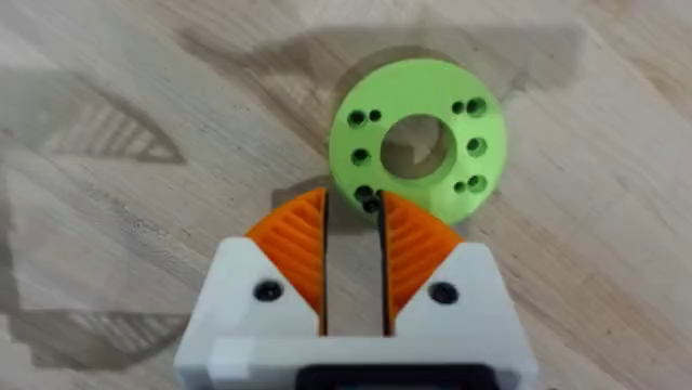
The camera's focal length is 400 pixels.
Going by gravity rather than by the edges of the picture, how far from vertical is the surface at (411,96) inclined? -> 88°.
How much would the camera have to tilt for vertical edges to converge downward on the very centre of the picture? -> 17°.
